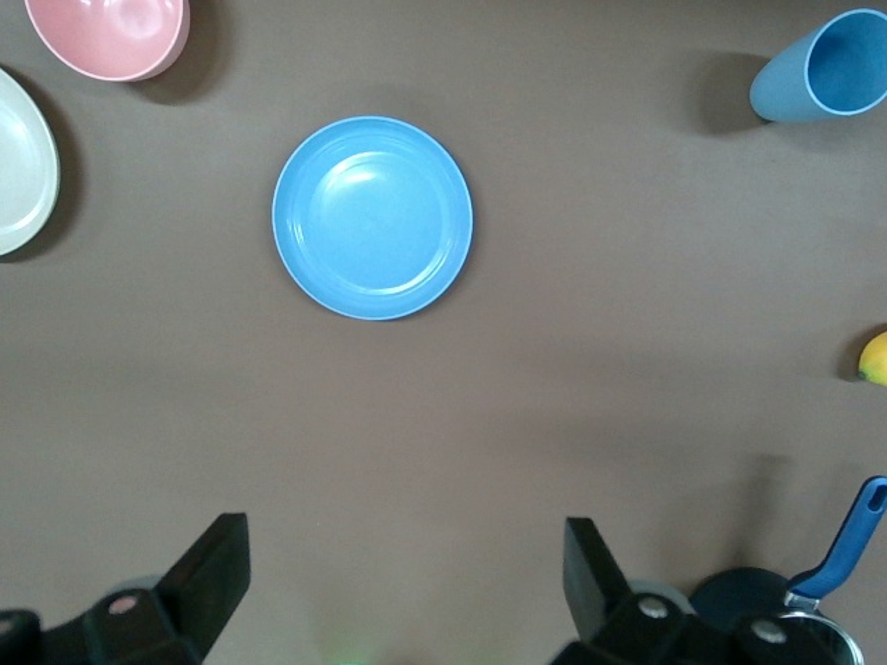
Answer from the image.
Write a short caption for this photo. Colourful tableware seen between gripper fingers
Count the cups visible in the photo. One cup
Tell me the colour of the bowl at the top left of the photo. The bowl is pink.
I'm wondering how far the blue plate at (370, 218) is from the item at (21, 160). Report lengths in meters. 0.355 m
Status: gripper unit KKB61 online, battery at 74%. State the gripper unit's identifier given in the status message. KKB61
